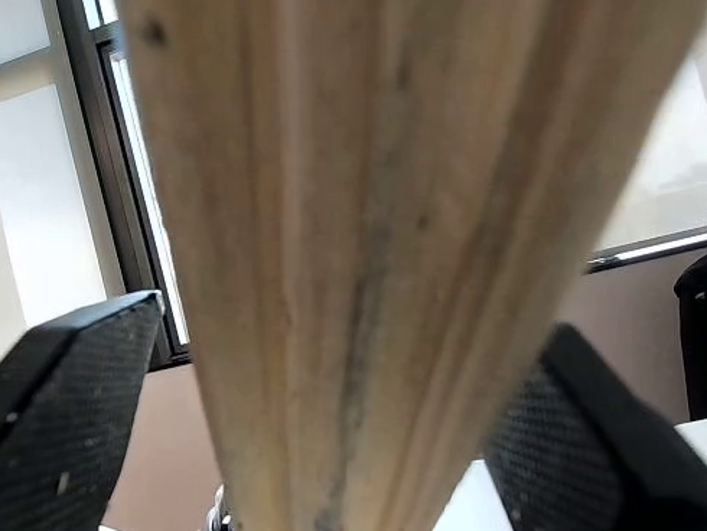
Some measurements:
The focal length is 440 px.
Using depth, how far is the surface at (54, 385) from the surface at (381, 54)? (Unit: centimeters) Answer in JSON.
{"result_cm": 6.1}
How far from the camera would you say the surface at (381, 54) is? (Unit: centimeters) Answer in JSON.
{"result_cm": 4.6}
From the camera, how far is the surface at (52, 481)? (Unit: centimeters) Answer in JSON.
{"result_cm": 5.8}
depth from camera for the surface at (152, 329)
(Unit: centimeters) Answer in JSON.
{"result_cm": 9.2}
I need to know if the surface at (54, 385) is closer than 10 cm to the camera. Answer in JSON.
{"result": true}
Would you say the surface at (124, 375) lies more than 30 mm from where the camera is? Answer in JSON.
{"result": true}
